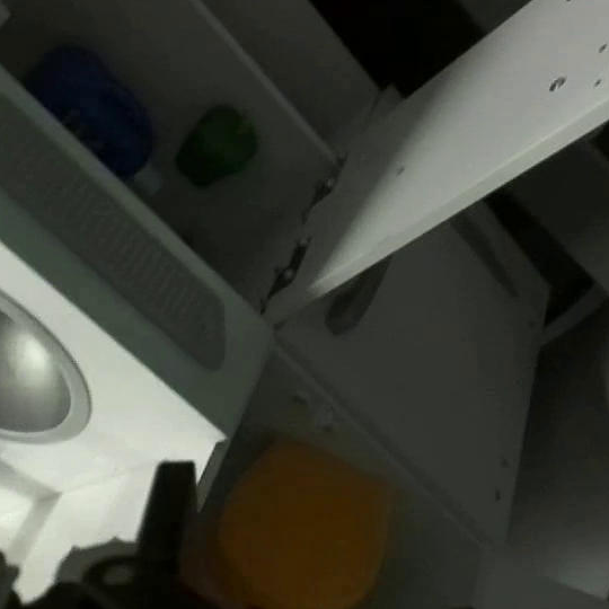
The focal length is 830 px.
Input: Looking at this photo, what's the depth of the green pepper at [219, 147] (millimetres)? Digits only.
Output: 601
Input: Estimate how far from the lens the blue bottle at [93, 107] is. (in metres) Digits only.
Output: 0.601
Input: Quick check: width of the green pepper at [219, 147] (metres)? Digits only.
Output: 0.064
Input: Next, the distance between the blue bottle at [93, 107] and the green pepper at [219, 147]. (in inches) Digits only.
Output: 3.8
